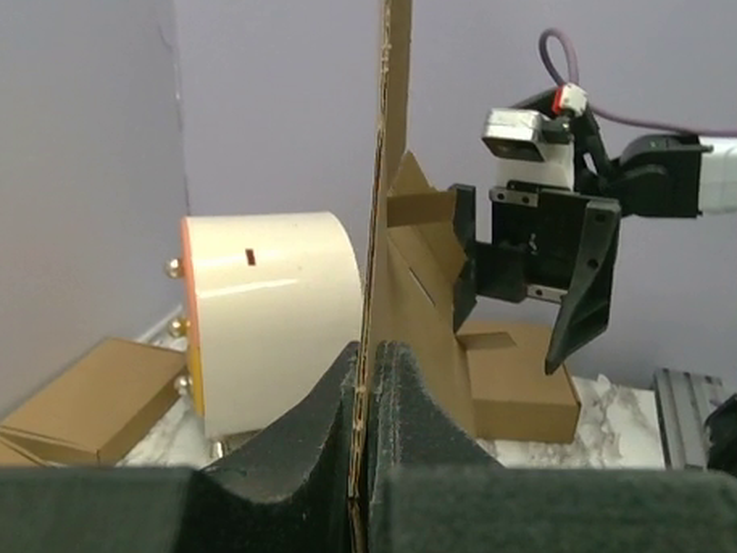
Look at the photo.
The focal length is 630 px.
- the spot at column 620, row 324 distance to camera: 35.0 inches
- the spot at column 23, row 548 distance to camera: 1.3 inches
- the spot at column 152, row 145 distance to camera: 35.9 inches
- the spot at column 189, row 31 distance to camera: 35.7 inches
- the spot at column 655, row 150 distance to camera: 18.0 inches
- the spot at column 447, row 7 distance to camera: 30.9 inches
